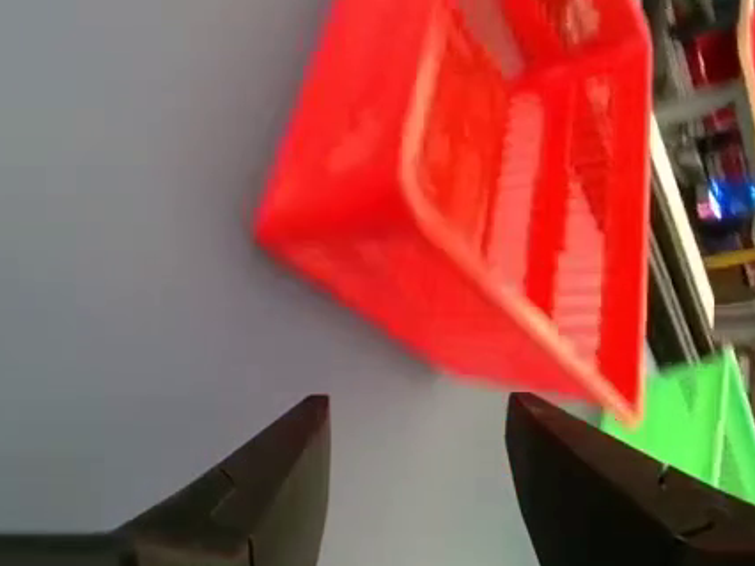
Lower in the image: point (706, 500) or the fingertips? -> point (706, 500)
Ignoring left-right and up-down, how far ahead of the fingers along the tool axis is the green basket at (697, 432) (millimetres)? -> 122 millimetres
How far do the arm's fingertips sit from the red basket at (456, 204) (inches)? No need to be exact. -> 4 inches
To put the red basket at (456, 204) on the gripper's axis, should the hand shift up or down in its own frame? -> up
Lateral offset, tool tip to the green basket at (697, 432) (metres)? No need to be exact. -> 0.14 metres to the right
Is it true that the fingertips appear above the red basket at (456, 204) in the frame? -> no
